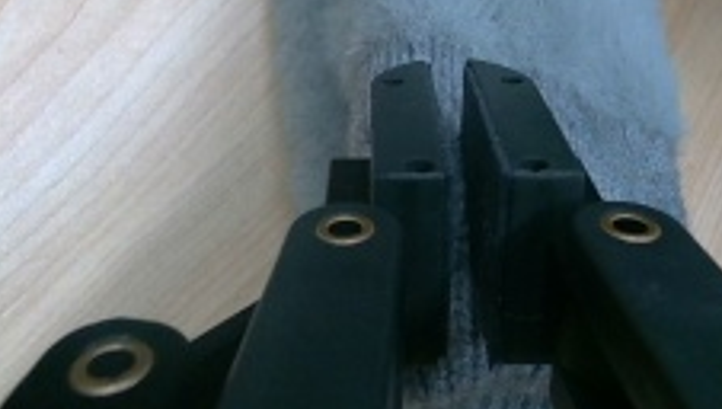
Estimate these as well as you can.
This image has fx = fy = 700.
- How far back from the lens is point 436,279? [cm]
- Maybe 8.6 cm.
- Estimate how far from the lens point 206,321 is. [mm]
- 168 mm or so.
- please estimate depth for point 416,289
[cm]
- Approximately 8.6 cm.
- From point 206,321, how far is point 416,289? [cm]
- The distance is about 9.4 cm.
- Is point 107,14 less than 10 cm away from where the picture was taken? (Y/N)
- N.
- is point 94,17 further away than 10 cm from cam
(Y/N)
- Y.
